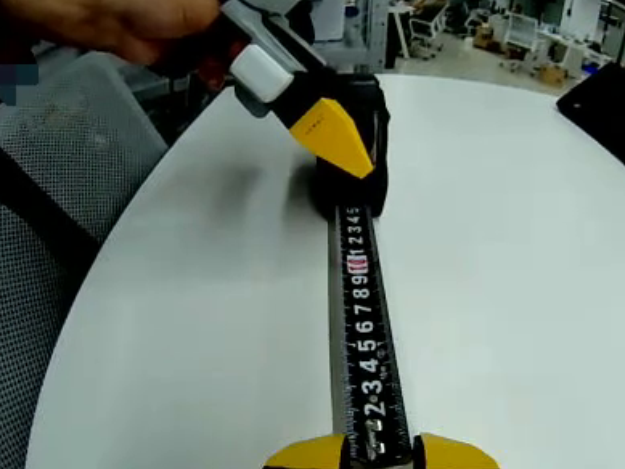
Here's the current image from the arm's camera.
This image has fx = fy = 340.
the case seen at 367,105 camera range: 8 in
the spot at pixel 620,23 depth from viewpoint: 106 in
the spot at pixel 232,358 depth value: 6 in
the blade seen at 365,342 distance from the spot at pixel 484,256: 4 in
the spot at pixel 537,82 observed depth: 119 in
